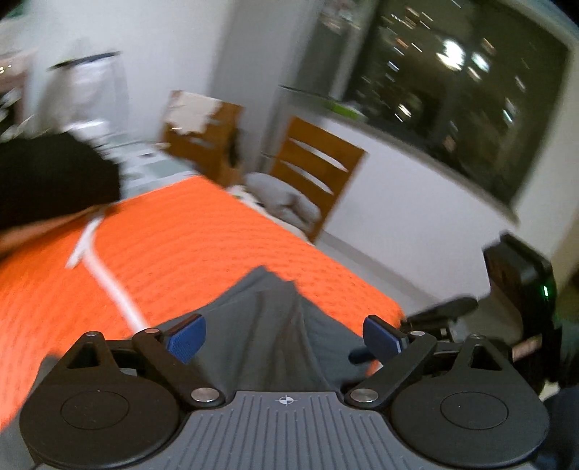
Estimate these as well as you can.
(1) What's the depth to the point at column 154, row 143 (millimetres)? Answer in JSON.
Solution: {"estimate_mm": 1142}
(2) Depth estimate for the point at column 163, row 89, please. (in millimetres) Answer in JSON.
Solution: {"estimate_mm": 1104}
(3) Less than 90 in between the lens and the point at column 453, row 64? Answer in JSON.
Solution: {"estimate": true}
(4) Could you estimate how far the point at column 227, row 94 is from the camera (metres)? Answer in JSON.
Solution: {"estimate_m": 1.291}
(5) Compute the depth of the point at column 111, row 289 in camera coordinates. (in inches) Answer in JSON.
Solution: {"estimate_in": 12.5}
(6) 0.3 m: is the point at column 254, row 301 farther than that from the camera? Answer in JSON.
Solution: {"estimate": true}
